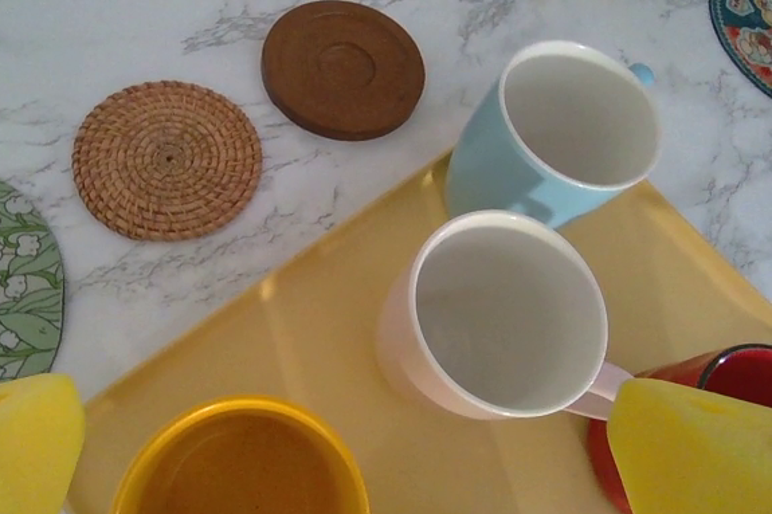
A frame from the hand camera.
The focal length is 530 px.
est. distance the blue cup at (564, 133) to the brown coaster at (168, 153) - 22.7 centimeters
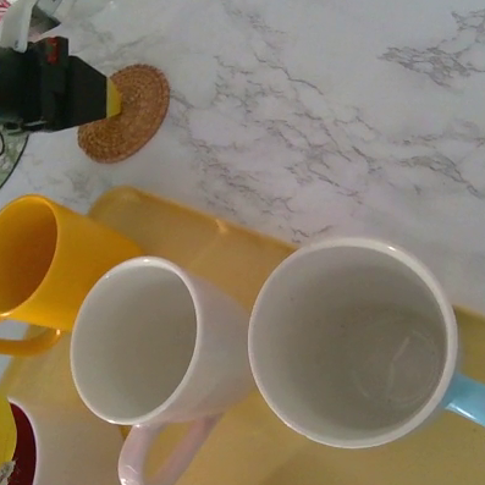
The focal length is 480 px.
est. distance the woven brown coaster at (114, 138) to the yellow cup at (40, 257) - 15.0 centimeters
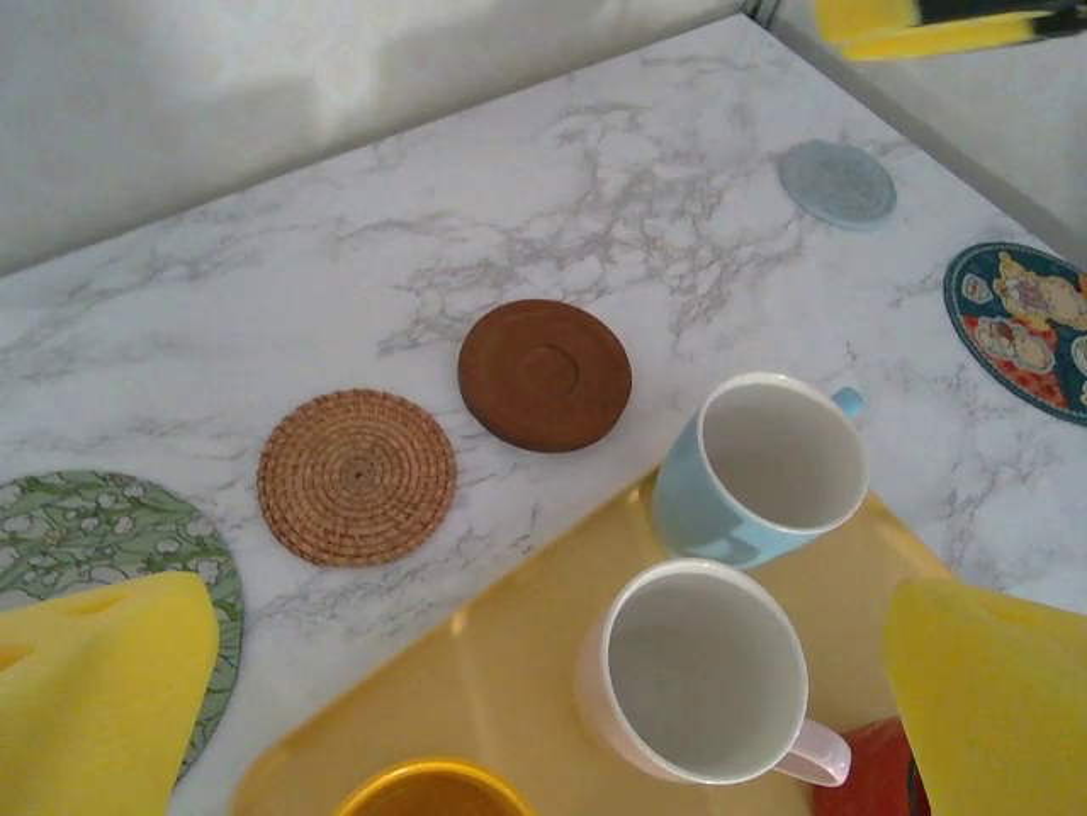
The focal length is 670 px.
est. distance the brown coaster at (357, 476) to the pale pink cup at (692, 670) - 20.3 centimeters
